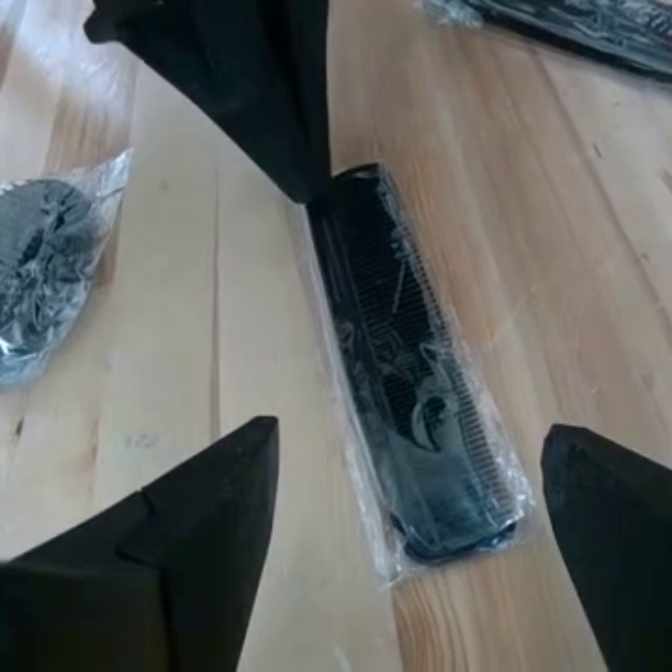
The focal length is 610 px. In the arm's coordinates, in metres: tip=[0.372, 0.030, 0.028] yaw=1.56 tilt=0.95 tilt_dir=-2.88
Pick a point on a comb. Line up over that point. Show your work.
Comb: pixel (450, 503)
Where the gripper would land: (457, 499)
Gap right in the image ≈ -0.001 m
Gap up in the image ≈ 0.000 m
Image right, in the arm's axes = (cos(yaw), sin(yaw)) = (cos(1.56), sin(1.56)) = (0.011, 1.000)
Image up, in the arm's axes = (-sin(yaw), cos(yaw)) = (-1.000, 0.011)
Move = gap right × image right + gap up × image up = -0.001 × (0.011, 1.000) + 0.000 × (-1.000, 0.011) = (0.000, -0.001) m
Target = tip + move = (0.372, 0.030) + (0.000, -0.001) = (0.372, 0.029) m
Distance to move = √(0.000² + (-0.001)²) = 0.001 m
Lined up to begin with (within 0.02 m)? 0.001 < 0.02, so yes
